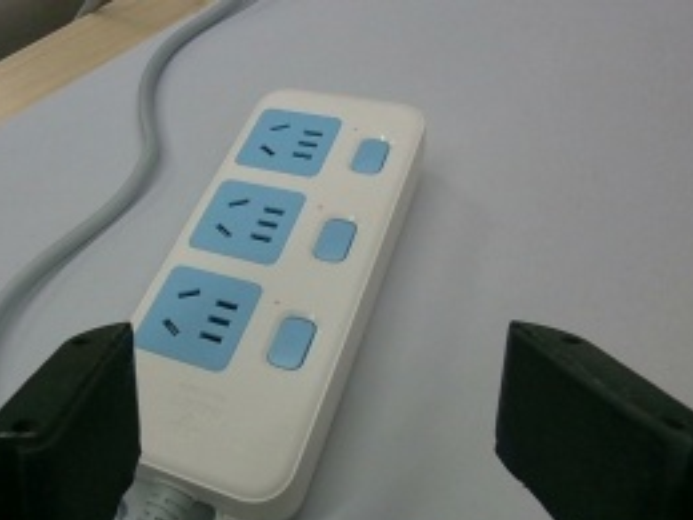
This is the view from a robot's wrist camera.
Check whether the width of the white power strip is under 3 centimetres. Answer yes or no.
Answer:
No.
